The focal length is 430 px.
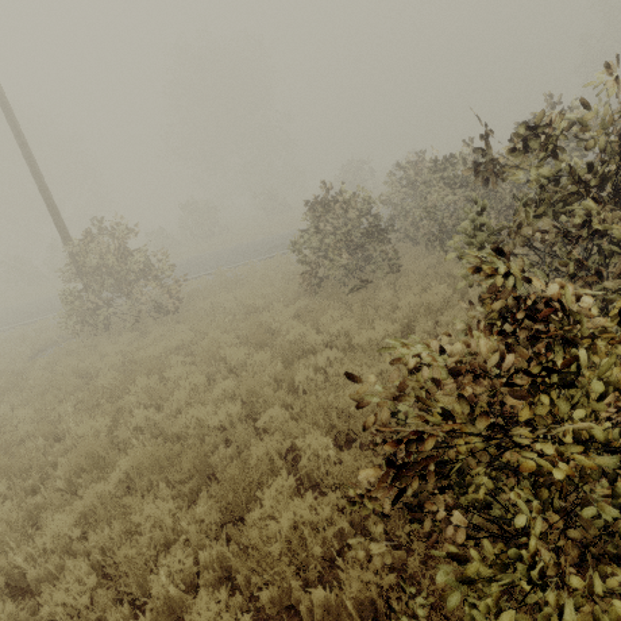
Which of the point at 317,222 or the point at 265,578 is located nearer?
the point at 265,578

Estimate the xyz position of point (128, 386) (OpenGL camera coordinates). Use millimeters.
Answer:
(-3395, -1425, -8652)

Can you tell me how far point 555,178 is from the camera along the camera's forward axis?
4.64 m

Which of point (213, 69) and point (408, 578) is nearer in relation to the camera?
point (408, 578)

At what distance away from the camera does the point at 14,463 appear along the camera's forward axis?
7.66 metres

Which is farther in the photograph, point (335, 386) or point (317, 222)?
point (317, 222)

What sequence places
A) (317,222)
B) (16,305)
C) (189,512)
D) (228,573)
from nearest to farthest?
(228,573)
(189,512)
(317,222)
(16,305)

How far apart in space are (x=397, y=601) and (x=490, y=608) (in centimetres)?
222

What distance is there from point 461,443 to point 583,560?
216 cm

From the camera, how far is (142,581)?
15.6 ft

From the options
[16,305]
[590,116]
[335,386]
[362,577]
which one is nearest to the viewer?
[362,577]

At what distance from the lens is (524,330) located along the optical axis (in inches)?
87.2

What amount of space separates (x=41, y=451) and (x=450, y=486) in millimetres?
7789

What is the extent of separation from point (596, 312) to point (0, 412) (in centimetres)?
1181

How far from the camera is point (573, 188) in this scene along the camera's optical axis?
455 cm

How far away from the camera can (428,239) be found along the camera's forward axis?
41.7 feet

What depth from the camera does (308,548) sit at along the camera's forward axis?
14.2ft

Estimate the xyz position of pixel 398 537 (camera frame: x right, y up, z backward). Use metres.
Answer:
(0.90, -2.25, -4.33)

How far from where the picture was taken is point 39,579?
17.5ft

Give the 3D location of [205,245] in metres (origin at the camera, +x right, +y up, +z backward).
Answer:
(-7.10, 4.61, -30.66)

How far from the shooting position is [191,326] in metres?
12.7
